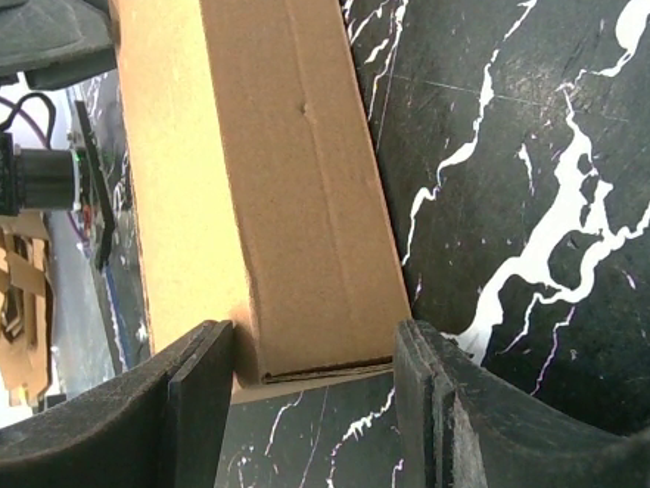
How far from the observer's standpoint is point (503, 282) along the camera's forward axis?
0.454 feet

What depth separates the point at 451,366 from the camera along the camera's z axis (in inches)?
4.09

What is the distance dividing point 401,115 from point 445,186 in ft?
0.094

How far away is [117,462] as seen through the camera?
0.077m

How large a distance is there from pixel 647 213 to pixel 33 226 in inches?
37.83

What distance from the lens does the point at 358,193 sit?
17.0 centimetres

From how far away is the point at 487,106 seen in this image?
14.2 cm

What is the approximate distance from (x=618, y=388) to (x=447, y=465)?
0.156ft

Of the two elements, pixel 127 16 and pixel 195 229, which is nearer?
pixel 195 229

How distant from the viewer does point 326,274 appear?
0.505ft

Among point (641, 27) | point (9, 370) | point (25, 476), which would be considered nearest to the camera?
point (25, 476)

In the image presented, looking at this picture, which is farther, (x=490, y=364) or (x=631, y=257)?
(x=490, y=364)

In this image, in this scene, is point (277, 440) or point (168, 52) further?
point (277, 440)

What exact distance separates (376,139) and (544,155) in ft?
0.209

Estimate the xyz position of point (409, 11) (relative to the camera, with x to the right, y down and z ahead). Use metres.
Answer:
(0.024, -0.066, 0.166)

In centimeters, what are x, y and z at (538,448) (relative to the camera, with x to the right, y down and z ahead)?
(2.4, 2.3, 6.3)

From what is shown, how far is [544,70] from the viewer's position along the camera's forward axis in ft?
0.418

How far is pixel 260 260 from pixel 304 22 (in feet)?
0.271

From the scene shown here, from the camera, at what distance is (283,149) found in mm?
162

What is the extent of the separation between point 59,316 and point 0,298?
24.0 cm

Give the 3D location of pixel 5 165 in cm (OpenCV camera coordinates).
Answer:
(-29.2, -7.1, 54.0)

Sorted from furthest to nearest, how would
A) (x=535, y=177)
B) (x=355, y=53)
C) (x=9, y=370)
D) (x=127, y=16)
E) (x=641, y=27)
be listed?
(x=9, y=370), (x=127, y=16), (x=355, y=53), (x=535, y=177), (x=641, y=27)

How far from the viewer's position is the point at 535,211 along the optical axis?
0.130 metres
